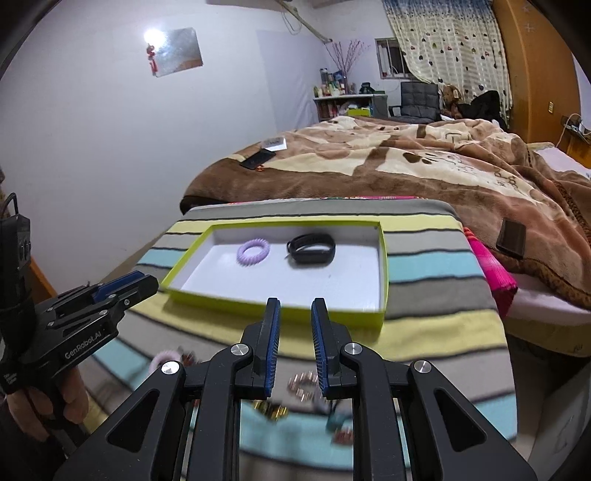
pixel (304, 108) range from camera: 214.2 centimetres.
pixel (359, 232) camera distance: 31.0 centimetres.
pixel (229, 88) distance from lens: 144.8 centimetres.
